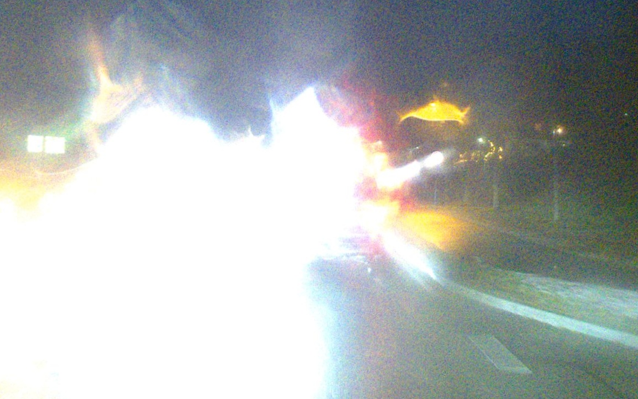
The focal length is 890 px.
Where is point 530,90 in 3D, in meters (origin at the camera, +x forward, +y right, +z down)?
(29.55, 7.05, -3.48)

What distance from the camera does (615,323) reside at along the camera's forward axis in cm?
904

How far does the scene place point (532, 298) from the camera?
1089cm

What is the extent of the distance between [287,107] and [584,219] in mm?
19782

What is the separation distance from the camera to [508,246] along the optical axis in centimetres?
1935

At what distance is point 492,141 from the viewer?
1743 inches

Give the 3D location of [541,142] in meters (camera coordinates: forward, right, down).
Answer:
(30.34, 7.62, -1.87)

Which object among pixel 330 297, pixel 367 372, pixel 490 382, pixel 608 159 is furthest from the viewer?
pixel 608 159

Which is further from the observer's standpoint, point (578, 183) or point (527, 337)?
point (578, 183)

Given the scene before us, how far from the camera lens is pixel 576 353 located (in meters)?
8.11

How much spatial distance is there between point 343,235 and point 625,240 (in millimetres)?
11824

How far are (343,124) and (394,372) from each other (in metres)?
6.10

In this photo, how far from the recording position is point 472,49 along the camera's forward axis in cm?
4200

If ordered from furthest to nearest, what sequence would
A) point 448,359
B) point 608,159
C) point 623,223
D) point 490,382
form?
point 608,159 → point 623,223 → point 448,359 → point 490,382

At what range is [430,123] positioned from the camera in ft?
147

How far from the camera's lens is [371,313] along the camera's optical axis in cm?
1043

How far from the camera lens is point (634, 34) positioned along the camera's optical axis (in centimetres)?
1826

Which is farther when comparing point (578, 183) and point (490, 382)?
point (578, 183)

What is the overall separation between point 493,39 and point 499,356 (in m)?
35.1

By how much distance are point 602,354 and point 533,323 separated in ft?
5.93

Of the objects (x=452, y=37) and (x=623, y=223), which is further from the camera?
(x=452, y=37)

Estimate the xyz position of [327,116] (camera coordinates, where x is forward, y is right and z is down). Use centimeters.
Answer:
(1301, 12, -115)

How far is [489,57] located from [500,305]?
31637 mm
